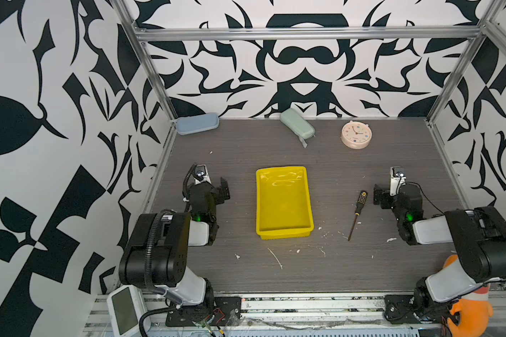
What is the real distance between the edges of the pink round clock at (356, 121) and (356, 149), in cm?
13.4
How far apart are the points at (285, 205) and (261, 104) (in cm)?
49.0
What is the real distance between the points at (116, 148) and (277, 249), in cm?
61.3
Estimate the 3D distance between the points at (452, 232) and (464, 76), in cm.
79.3
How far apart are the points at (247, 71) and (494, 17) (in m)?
0.879
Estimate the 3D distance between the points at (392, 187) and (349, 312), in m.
0.385
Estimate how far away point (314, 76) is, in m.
1.115
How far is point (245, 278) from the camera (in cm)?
81.9
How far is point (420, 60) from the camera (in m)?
1.061
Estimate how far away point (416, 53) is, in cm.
103.7
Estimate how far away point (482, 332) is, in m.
0.691
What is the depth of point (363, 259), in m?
0.849
